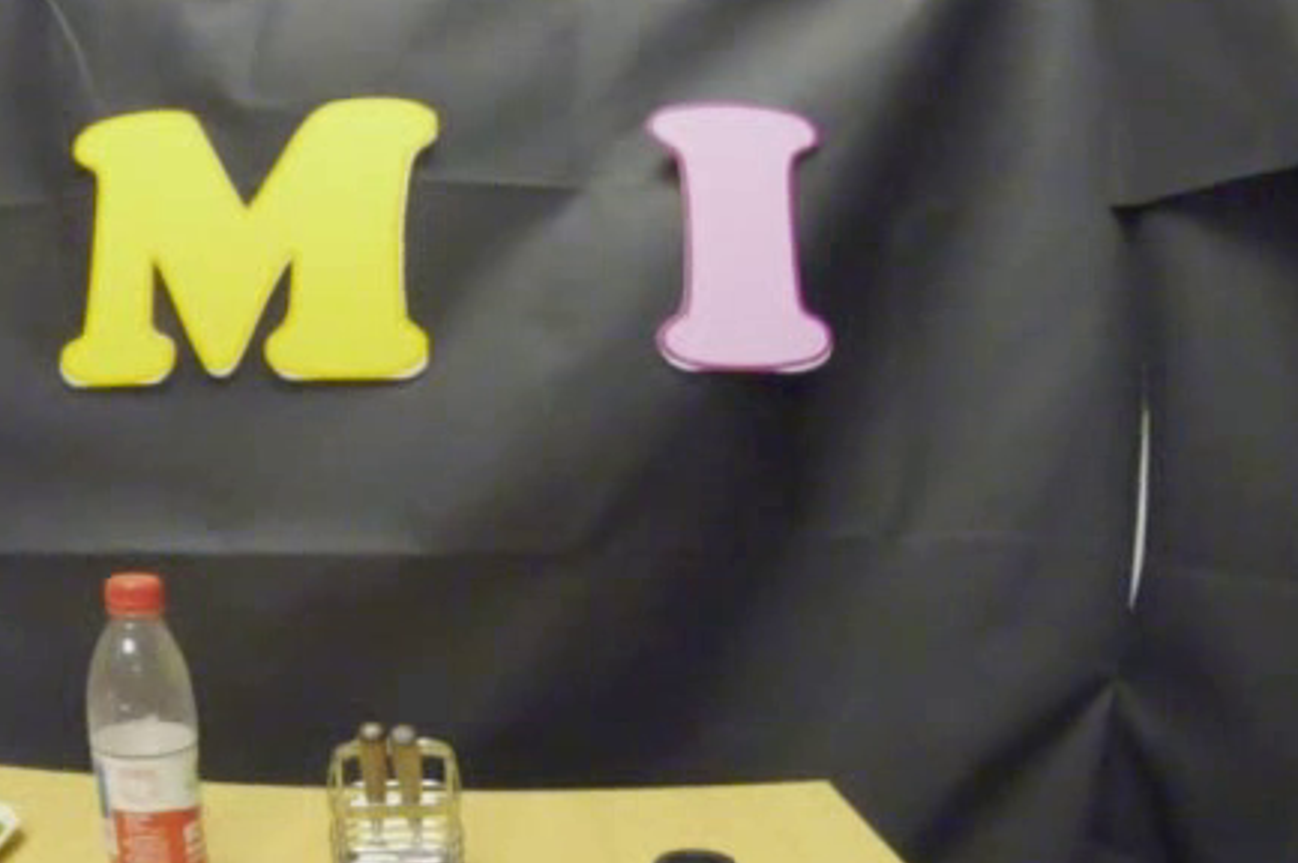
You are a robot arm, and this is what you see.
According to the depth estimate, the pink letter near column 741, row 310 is 87.4 centimetres from the camera.
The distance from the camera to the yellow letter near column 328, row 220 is 81.9 centimetres.
